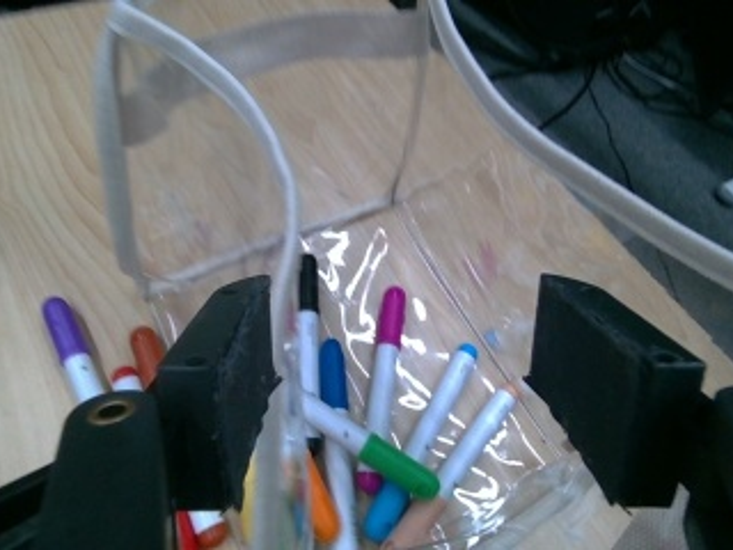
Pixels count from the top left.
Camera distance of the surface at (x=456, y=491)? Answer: roughly 29.6 cm
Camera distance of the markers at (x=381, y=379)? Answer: roughly 31.2 cm
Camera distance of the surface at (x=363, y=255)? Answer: roughly 37.4 cm
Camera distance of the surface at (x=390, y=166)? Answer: roughly 42.5 cm
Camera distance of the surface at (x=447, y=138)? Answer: roughly 45.3 cm
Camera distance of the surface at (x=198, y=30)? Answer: roughly 47.9 cm
